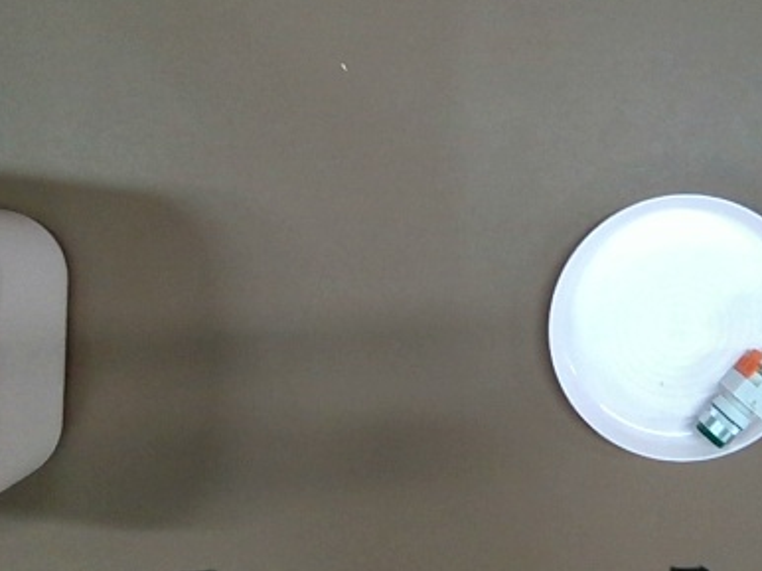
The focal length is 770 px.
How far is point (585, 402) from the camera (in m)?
0.54
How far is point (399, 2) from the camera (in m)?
0.53
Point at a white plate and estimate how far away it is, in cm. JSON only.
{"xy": [684, 281], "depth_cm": 53.6}
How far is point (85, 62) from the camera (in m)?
0.54
